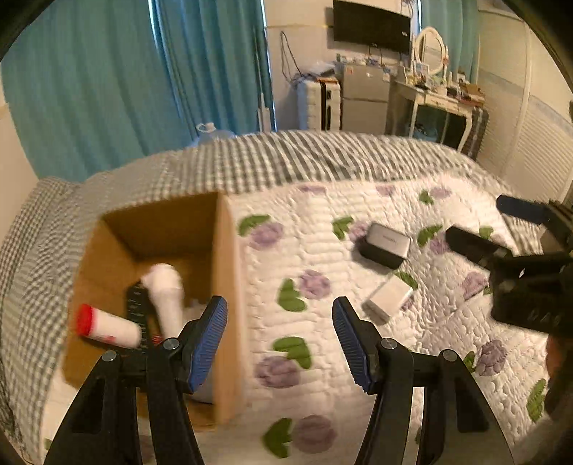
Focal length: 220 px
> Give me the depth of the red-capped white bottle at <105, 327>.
16.0 centimetres
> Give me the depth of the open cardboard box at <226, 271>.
19.4 centimetres
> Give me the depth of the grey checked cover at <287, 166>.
39.1 centimetres
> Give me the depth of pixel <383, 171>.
41.2 centimetres
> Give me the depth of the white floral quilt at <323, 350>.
22.5 centimetres
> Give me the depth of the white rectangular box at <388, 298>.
25.2 centimetres
